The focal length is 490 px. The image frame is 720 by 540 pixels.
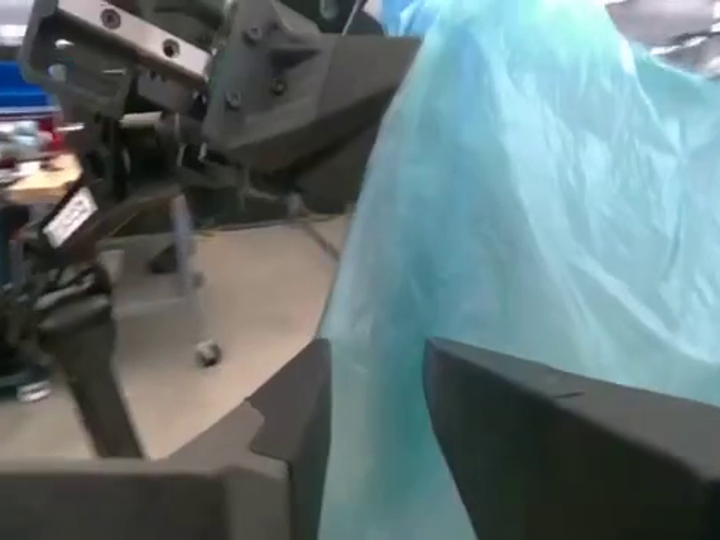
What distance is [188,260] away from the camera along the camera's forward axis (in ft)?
7.656

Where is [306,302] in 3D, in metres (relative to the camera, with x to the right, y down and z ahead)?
(-0.348, 0.209, 3.134)

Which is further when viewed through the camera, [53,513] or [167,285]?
[167,285]

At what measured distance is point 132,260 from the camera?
9.399 ft

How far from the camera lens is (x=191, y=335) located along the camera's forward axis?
2715 mm

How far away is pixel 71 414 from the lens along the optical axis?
6.764 ft

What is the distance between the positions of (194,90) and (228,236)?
4.310 meters

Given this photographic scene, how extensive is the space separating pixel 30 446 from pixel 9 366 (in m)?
0.539

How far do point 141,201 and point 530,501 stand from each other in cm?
30.0

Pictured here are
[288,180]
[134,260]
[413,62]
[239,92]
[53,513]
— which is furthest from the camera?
[134,260]

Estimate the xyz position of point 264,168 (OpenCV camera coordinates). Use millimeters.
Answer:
(-38, -40, 191)

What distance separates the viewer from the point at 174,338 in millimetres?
2673

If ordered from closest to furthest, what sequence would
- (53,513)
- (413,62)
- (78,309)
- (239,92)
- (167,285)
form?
(53,513) → (413,62) → (239,92) → (78,309) → (167,285)

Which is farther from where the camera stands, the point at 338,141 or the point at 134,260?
the point at 134,260

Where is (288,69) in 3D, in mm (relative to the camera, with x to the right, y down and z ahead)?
(-27, -75, 179)

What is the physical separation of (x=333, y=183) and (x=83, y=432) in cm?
221.6

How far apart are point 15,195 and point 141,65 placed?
2.235 metres

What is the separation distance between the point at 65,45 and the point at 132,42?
22 millimetres

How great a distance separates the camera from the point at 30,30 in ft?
0.493

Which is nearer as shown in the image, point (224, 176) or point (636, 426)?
point (636, 426)

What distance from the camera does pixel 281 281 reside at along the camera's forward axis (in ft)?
11.276

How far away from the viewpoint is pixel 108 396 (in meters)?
0.488

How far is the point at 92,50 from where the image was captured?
16.5cm
